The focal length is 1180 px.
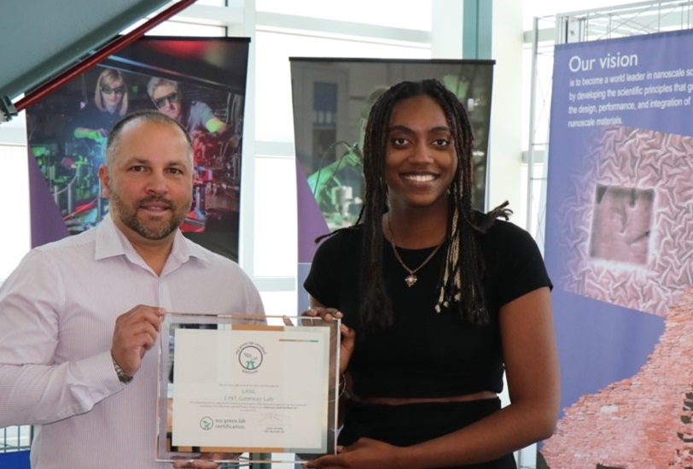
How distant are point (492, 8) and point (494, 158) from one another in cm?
100

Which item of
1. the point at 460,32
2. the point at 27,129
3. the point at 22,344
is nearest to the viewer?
the point at 22,344

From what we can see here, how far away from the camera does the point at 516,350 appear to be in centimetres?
230

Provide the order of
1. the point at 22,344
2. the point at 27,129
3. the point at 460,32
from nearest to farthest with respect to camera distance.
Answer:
the point at 22,344 → the point at 27,129 → the point at 460,32

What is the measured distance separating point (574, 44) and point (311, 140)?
57.3 inches

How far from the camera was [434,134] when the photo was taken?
2.37 m

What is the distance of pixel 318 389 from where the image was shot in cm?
238

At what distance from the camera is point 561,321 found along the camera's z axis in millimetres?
6161

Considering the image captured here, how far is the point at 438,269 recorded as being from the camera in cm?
236

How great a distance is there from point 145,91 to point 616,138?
92.6 inches

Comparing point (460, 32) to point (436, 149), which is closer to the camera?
point (436, 149)

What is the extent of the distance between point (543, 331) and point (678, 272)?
362 centimetres

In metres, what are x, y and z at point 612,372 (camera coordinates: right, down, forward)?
(1.32, 0.69, 5.93)

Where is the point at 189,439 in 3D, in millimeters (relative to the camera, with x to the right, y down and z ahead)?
(-316, 413, 2365)

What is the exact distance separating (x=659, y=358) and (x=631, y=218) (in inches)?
27.7

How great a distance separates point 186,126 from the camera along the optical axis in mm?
5648

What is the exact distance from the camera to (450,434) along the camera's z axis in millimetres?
2252

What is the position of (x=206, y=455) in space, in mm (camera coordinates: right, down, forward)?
(-282, 445, 2361)

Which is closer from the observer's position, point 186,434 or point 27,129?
point 186,434

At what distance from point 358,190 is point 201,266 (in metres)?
3.76

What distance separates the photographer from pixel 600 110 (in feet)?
20.0

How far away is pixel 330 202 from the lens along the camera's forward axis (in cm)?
629

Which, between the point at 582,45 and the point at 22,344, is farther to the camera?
the point at 582,45
